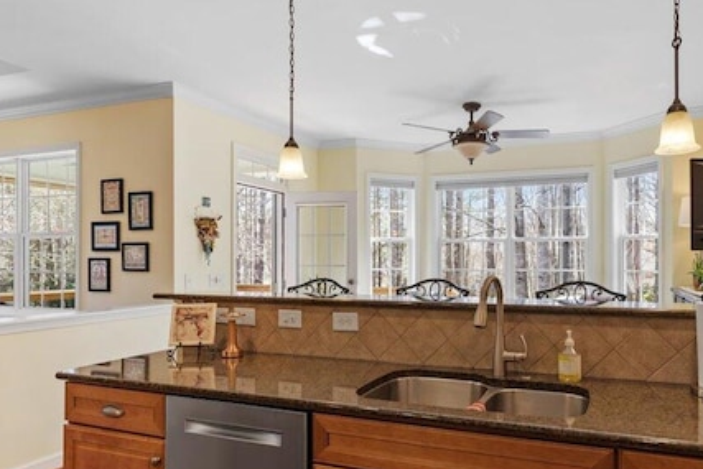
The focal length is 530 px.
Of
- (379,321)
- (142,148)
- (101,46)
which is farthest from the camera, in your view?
(142,148)

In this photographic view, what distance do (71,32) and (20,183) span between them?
7.68 ft

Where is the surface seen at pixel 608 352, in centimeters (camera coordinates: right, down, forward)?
(93, 43, 179)

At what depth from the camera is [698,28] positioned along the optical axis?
3.21 metres

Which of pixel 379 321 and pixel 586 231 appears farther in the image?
pixel 586 231

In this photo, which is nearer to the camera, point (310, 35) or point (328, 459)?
point (328, 459)

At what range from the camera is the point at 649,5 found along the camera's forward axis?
2971 mm

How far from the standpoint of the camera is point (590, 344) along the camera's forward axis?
1825 millimetres

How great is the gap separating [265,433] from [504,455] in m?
0.77

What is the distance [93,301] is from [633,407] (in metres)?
4.60

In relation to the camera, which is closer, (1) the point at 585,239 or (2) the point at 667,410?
(2) the point at 667,410

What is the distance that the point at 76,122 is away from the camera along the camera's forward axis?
16.6 feet

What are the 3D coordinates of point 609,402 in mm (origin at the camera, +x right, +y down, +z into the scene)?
(788, 512, 1498)

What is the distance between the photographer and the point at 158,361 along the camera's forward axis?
2.35m

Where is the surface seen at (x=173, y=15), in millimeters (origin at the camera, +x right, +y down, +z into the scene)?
(-1039, -1303, 3436)

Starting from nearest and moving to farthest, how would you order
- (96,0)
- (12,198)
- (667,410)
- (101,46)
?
1. (667,410)
2. (96,0)
3. (101,46)
4. (12,198)

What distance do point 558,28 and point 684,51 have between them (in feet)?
3.41

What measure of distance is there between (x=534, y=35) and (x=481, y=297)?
2.36 metres

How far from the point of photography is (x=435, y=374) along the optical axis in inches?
78.9

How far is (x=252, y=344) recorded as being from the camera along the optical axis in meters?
2.56

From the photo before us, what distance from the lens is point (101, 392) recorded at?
2070 mm

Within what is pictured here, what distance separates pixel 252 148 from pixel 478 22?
9.54 feet

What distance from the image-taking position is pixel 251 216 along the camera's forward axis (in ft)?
18.7
